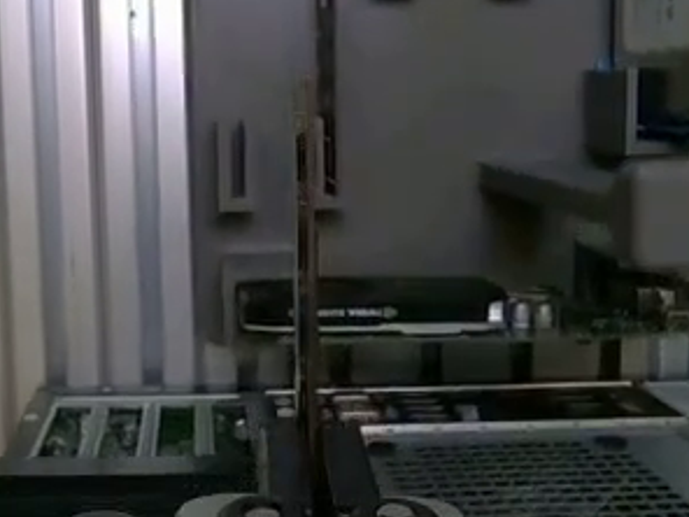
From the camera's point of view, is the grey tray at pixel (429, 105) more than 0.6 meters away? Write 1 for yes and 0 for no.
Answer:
0
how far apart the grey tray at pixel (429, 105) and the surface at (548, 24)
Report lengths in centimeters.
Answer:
Roughly 5.8 centimeters
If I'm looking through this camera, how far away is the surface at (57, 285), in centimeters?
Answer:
Roughly 37.1 centimeters
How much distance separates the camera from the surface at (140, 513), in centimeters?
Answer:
Roughly 24.8 centimeters
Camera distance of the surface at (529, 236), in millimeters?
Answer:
Roughly 391 millimeters
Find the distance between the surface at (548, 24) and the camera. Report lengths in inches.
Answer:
Roughly 14.8 inches
